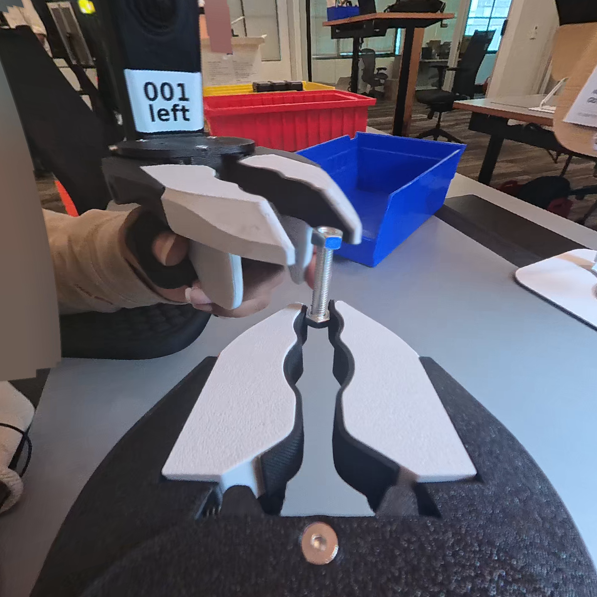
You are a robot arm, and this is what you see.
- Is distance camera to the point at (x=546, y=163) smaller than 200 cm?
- no
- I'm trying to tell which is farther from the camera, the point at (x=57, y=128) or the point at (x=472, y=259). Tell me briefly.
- The point at (x=57, y=128), by depth.
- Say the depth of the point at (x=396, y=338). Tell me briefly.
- Roughly 10.0 cm.
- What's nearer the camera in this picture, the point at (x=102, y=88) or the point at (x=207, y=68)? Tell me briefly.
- Closer: the point at (x=207, y=68)
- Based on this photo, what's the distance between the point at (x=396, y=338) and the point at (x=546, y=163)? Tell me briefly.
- ~446.1 cm
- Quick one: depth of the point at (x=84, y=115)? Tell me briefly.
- Maybe 118.2 cm.
